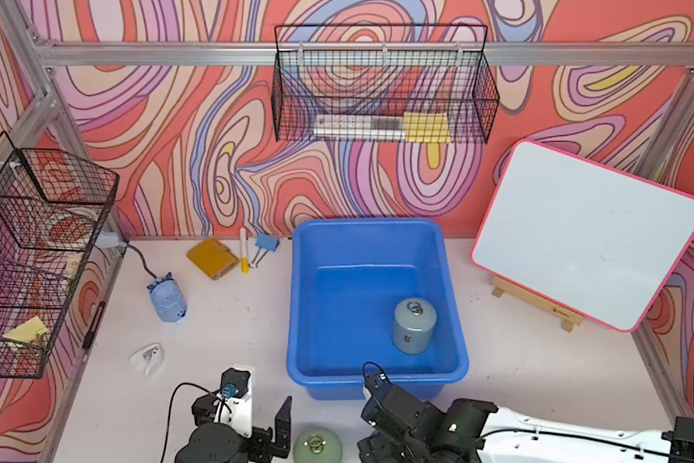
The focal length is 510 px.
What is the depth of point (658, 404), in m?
0.957
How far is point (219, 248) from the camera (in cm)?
119.2
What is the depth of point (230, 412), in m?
0.650
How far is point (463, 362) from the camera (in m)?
0.873
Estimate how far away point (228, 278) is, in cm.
114.9
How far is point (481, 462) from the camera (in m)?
0.566
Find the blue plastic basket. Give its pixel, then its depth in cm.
(347, 280), 117.6 cm
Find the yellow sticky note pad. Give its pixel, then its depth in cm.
(211, 255), 118.1 cm
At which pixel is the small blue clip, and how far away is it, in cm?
(268, 243), 121.2 cm
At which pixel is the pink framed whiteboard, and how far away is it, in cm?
(603, 256), 97.4 cm
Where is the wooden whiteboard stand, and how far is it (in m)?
(570, 322), 1.026 m
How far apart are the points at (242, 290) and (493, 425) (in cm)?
71.2
